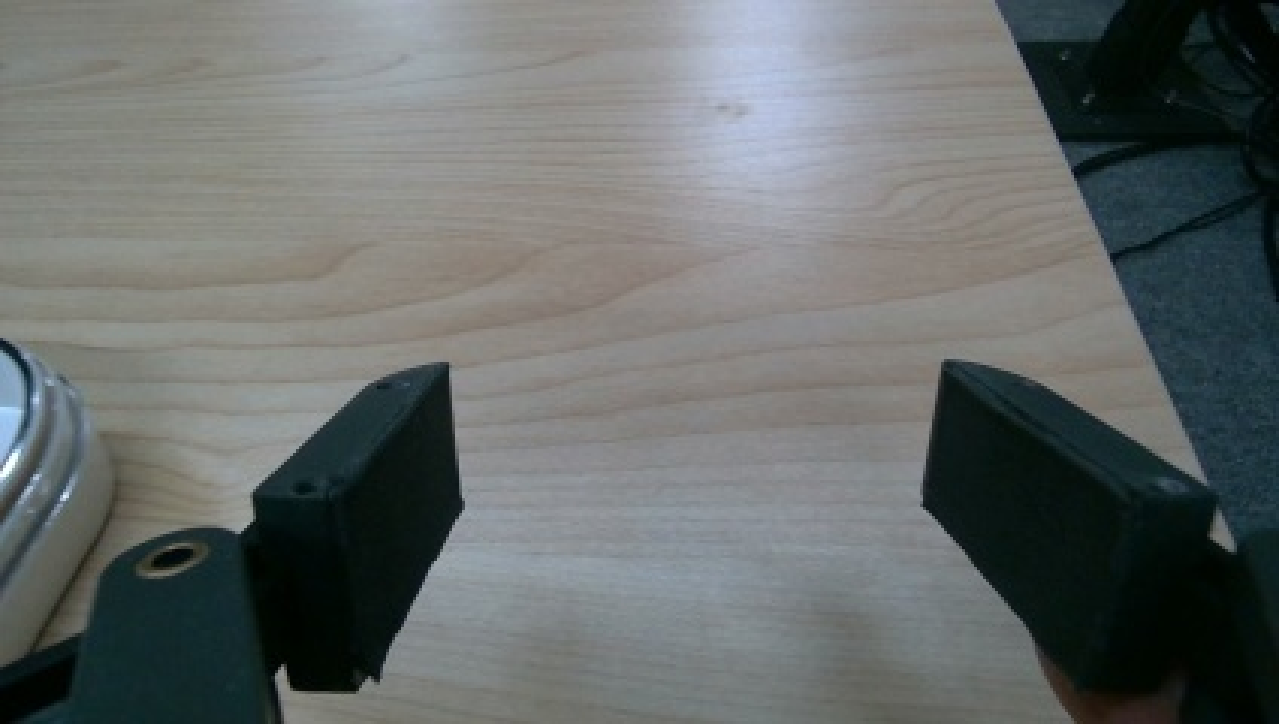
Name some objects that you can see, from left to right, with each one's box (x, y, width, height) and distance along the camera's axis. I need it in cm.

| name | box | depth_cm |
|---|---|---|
| black metal stand | [0, 365, 462, 359] | 6.4 |
| black metal stand | [1017, 42, 220, 100] | 122.2 |
| black cable | [1071, 139, 151, 42] | 117.7 |
| black cable | [1179, 42, 85, 61] | 128.8 |
| black cable | [1204, 3, 69, 91] | 123.8 |

